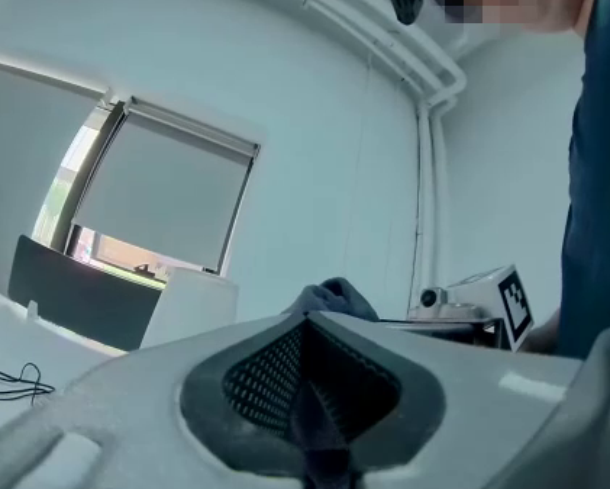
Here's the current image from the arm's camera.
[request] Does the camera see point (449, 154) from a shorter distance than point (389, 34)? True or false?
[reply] false
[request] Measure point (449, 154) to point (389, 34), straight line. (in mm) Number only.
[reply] 990
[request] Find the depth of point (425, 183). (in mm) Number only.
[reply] 1270
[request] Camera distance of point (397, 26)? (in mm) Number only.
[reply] 983
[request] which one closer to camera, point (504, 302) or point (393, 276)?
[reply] point (504, 302)
